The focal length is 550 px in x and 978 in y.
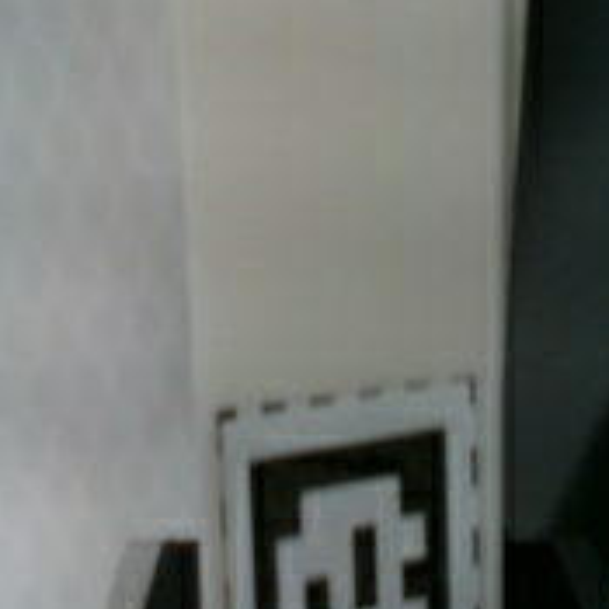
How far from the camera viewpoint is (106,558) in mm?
103

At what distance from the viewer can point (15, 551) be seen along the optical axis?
101mm

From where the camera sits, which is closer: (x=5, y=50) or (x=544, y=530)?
(x=5, y=50)

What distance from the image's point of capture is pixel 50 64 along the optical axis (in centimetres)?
8.6

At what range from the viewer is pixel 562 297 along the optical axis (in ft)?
0.34

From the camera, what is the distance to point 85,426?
0.322 ft

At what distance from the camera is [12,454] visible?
98 mm

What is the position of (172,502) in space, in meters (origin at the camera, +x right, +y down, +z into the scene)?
(-0.024, 0.021, 0.103)

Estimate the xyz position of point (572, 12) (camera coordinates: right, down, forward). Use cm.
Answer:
(4.6, -2.8, 9.3)

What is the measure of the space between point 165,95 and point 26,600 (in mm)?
59

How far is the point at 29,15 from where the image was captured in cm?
8.4

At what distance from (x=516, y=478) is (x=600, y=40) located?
0.05 meters

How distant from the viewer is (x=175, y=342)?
97 millimetres

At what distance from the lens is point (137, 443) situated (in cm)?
10.0

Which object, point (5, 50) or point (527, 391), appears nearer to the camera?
point (5, 50)

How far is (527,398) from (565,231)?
2.0cm

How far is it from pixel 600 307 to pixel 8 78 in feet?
0.35

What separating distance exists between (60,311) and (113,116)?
2.1 centimetres

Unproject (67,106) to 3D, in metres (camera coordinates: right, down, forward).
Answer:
(-0.037, -0.017, 0.087)

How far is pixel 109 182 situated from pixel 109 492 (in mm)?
32
